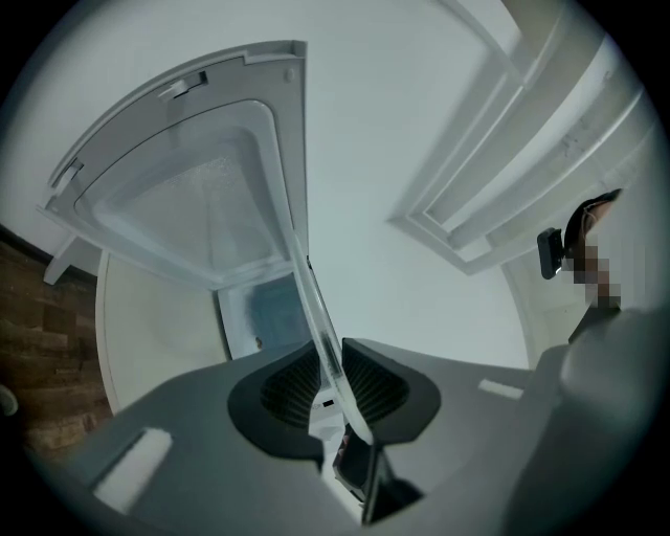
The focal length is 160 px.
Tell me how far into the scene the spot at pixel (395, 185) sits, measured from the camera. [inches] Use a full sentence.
The spot at pixel (395, 185) is at a depth of 25.0 inches.
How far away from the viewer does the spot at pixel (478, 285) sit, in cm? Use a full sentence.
Looking through the camera, the spot at pixel (478, 285) is about 86.7 centimeters away.
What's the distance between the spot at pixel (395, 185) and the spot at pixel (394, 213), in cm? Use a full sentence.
The vector from the spot at pixel (395, 185) to the spot at pixel (394, 213) has a length of 26.0 centimeters.
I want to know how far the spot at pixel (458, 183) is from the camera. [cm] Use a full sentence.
Looking through the camera, the spot at pixel (458, 183) is about 76.2 centimeters away.
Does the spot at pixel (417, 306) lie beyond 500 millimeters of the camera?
Yes.
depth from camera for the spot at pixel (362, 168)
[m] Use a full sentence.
In this image, the depth of the spot at pixel (362, 168) is roughly 0.482 meters.
